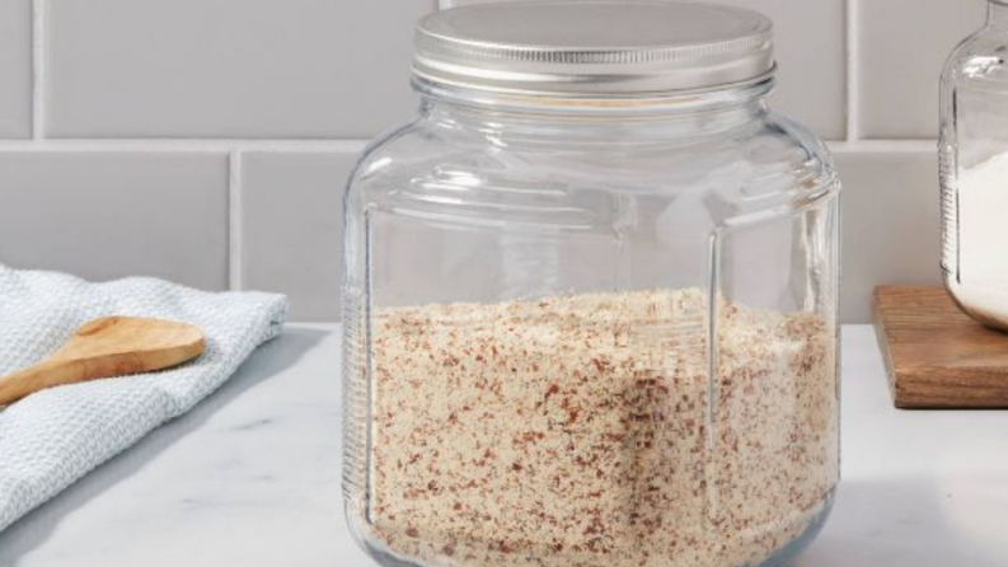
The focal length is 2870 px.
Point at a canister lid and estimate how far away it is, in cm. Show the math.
Location: (592, 47)
Endpoints: (417, 47), (770, 47)
Size in the image = 770 - 417 = 353 px
Physical size: about 11.1 cm
Distance from the camera = focal length * physical size / size in the image = 2870 * 11.1 / 353 = 90.2 cm
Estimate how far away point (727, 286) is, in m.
0.906
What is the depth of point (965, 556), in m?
0.972
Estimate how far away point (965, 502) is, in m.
1.030
